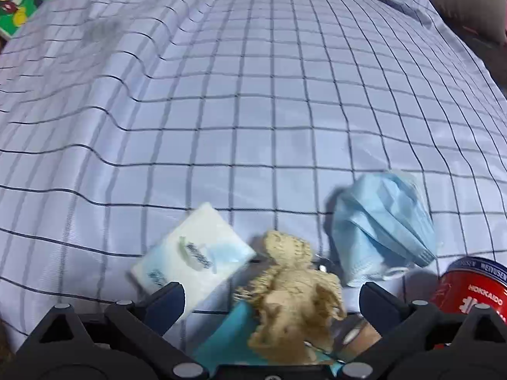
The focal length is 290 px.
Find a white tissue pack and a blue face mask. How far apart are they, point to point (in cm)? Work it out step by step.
White tissue pack: at (194, 253), depth ≈ 18.3 cm
Blue face mask: at (383, 226), depth ≈ 19.6 cm
Offset in the image plane ≈ 13.1 cm
Depth offset = 19.6 - 18.3 = 1.3 cm
Distance = √(offset in the image plane² + depth offset²) = √(13.1² + 1.3²) = 13.2 cm
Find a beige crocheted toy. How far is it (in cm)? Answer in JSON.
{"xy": [295, 295], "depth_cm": 15.2}
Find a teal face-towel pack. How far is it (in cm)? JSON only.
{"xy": [229, 341], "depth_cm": 14.9}
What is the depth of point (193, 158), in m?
0.233
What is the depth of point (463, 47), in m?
0.459
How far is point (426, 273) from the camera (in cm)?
21.0
